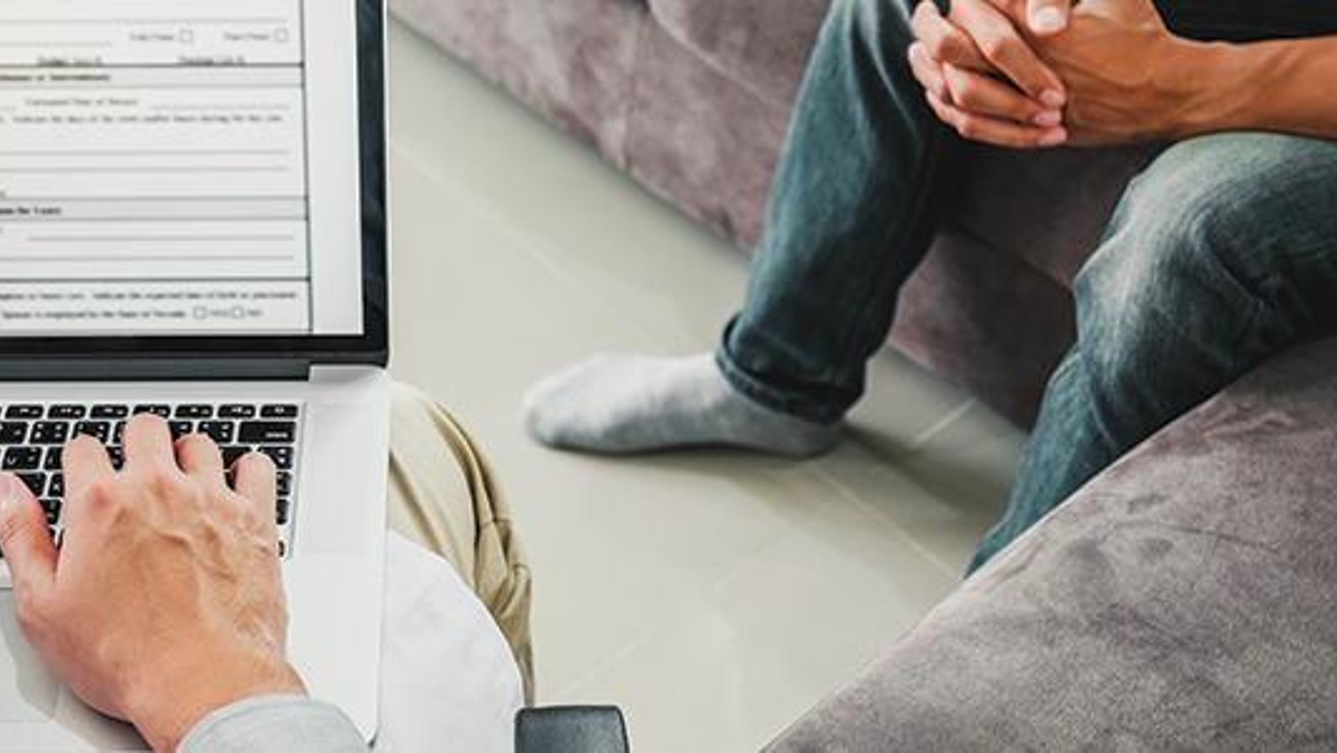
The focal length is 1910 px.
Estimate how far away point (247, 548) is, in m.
0.80
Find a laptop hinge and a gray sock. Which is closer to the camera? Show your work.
Laptop hinge: at (16, 367), depth ≈ 91.5 cm
Gray sock: at (660, 410), depth ≈ 139.8 cm
Comparison: 91.5 < 139.8
Closer to the camera: laptop hinge
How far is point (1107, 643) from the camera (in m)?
0.83
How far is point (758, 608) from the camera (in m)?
1.32
